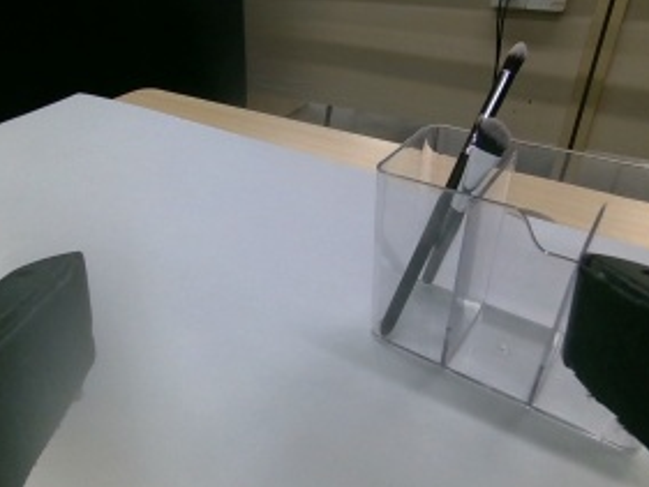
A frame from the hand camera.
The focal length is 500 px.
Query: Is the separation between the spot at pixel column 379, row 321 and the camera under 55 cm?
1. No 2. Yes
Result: 2
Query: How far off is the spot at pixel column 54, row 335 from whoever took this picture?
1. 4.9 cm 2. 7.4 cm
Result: 2
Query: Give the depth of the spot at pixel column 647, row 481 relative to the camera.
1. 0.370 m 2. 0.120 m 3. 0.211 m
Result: 3
